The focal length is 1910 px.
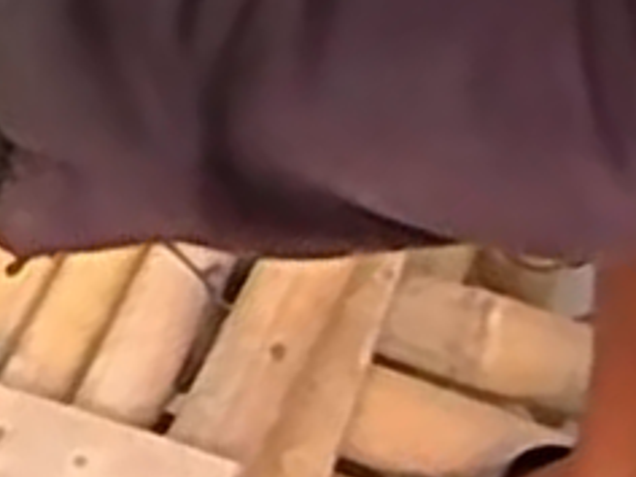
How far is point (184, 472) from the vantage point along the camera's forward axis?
120.2cm

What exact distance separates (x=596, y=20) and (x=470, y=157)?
0.032 m

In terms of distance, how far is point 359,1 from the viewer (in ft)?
1.056

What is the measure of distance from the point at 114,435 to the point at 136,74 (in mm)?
926

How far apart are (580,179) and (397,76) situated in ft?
0.121

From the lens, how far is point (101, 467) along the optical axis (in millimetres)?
1203

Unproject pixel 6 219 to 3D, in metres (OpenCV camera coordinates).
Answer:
(-0.052, -0.003, 0.323)

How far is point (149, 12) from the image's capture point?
1.017 ft

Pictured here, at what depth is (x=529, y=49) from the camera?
323mm

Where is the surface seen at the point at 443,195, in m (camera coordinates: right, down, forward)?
(0.022, -0.008, 0.333)

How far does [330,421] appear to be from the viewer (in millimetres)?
1301

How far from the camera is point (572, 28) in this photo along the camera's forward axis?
32.1 centimetres

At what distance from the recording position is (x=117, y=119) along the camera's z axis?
305mm

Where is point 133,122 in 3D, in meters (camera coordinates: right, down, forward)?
(-0.029, -0.018, 0.306)

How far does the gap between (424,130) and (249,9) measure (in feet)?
0.120

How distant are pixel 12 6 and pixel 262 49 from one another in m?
0.042

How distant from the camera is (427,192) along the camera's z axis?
0.333m
